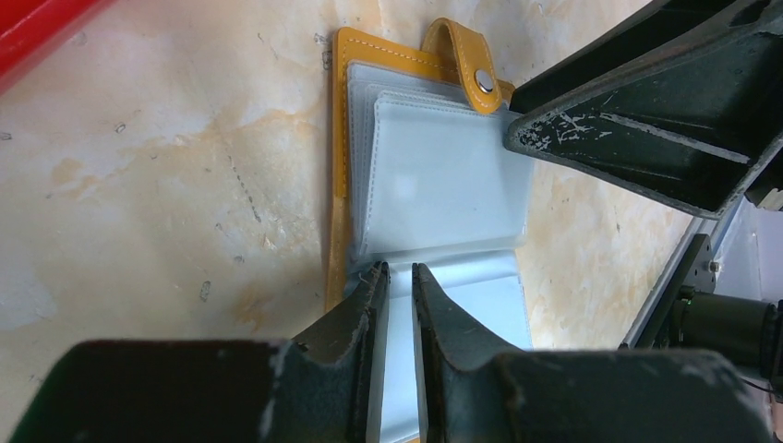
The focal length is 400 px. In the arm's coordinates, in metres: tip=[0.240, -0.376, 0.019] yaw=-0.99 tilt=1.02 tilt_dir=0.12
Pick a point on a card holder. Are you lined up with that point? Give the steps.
Card holder: pixel (434, 176)
Spot straight below the gripper: (382, 270)
Error right in the image ≈ 0.009 m
Error up in the image ≈ 0.036 m
Image right, in the arm's axes = (cos(yaw), sin(yaw)) = (cos(-0.99), sin(-0.99)) = (0.549, -0.836)
Image up, in the arm's axes = (-sin(yaw), cos(yaw)) = (0.836, 0.549)
Move = error right * image right + error up * image up = 0.009 * (0.549, -0.836) + 0.036 * (0.836, 0.549) = (0.035, 0.012) m
Goal = tip + move = (0.240, -0.376) + (0.035, 0.012) = (0.275, -0.364) m
Length of the move = sqrt(0.035^2 + 0.012^2) = 0.037 m
Lined up (within 0.02 m)? 0.037 >= 0.02, so no
